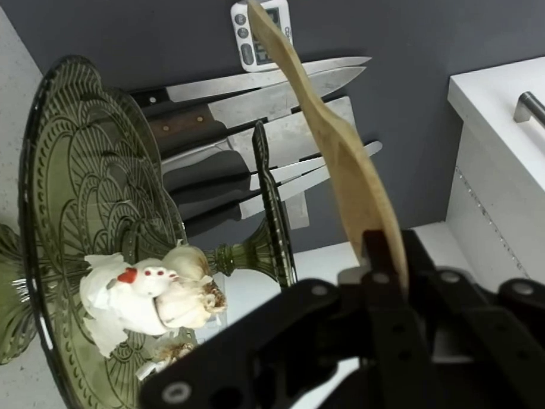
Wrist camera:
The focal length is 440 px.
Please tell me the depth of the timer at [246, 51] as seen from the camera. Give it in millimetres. approx. 496 mm
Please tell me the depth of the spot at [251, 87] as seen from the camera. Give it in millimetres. approx. 549 mm
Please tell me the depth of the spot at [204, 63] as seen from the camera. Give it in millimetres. approx. 527 mm
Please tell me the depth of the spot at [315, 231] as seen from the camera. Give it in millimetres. approx. 775 mm
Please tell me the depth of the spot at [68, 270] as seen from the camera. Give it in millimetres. approx. 244 mm
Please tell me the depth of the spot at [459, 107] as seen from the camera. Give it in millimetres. approx. 580 mm
